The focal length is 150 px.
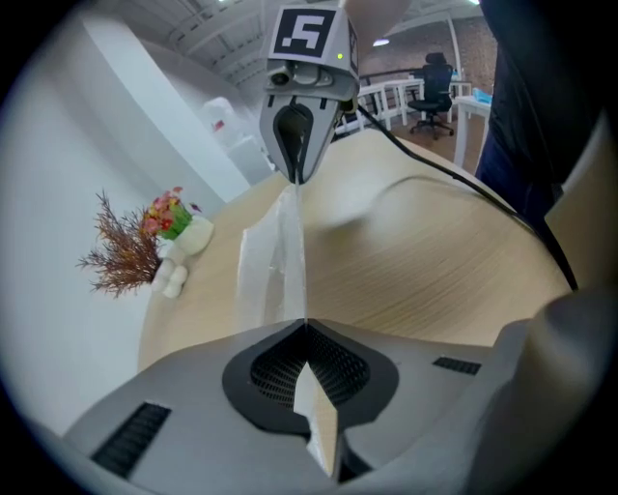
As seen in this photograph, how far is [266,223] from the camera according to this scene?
0.295m

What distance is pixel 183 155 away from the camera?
604 mm

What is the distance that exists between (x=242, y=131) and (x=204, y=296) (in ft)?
5.114

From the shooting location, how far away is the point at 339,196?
0.245 meters

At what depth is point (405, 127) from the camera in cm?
180.0

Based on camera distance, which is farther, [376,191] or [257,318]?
[376,191]

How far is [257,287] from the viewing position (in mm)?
210

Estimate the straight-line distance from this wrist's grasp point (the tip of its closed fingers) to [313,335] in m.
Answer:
0.022

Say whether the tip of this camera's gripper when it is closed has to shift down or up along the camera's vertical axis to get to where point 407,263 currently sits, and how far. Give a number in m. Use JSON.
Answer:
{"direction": "up", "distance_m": 0.033}

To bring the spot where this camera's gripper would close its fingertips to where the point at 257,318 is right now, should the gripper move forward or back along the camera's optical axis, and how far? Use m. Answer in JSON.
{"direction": "forward", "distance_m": 0.060}

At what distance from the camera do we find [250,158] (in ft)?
4.129

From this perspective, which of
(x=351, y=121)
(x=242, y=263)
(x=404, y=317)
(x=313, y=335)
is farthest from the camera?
(x=351, y=121)

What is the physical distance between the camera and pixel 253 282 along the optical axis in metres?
0.221

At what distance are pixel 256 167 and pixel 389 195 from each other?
4.910 feet

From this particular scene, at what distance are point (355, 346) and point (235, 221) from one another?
0.401 metres

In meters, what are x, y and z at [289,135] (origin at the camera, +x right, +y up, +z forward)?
(-0.024, 0.137, 0.158)

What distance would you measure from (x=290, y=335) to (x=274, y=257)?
0.154 m

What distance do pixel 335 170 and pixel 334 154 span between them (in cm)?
9.5

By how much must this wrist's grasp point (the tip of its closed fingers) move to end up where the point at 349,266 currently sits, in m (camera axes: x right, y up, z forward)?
(0.040, 0.028, 0.059)

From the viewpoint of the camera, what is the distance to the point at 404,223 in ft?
0.549

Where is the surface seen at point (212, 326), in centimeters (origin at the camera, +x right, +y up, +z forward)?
(-16.4, -14.0, 20.7)

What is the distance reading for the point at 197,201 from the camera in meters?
0.785

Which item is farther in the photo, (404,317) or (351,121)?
(351,121)

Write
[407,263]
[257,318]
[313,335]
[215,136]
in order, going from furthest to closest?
[215,136] → [257,318] → [407,263] → [313,335]

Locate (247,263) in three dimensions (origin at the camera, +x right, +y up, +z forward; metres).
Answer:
(-0.110, -0.034, 0.253)

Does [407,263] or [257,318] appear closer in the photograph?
[407,263]

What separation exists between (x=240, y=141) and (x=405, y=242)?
162.0 centimetres
